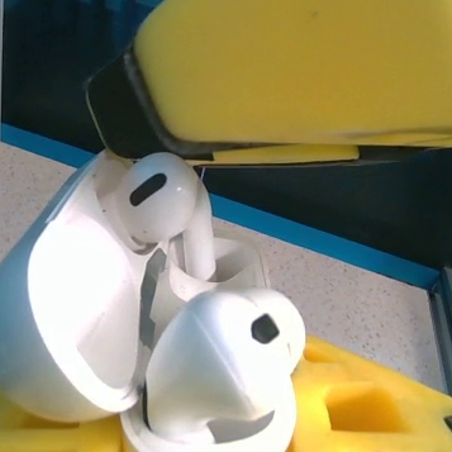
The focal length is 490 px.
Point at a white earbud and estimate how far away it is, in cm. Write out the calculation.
Location: (222, 364)
Endpoints: (224, 291), (224, 419)
Apparent size = 419 - 291 = 128 px
True size ≈ 1.6 cm
Distance from the camera = focal length · true size / apparent size = 490 · 1.6 / 128 = 6.1 cm
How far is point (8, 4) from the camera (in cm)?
70.1
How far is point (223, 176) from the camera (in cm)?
72.6
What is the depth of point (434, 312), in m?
0.605
